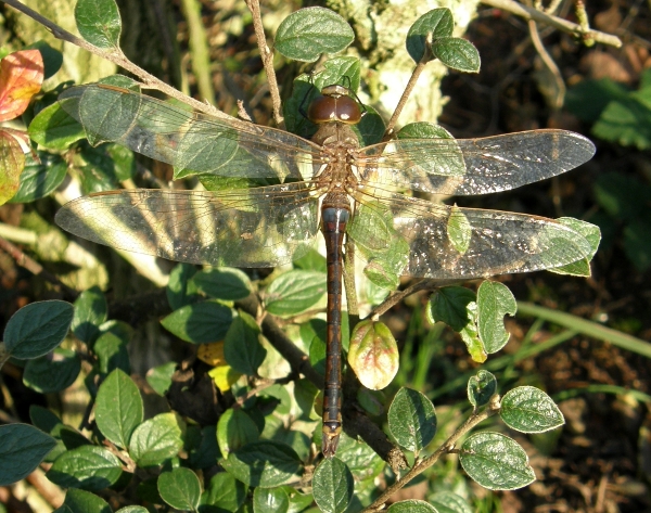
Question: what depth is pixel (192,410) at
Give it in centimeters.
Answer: Around 20.6 centimeters.

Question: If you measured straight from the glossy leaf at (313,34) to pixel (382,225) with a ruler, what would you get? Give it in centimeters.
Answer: Around 4.2 centimeters.

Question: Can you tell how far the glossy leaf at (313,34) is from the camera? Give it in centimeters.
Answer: Around 17.7 centimeters.

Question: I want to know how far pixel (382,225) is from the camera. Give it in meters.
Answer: Around 0.201 meters.

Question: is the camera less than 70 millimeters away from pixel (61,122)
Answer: No.

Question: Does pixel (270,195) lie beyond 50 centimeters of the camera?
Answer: No.

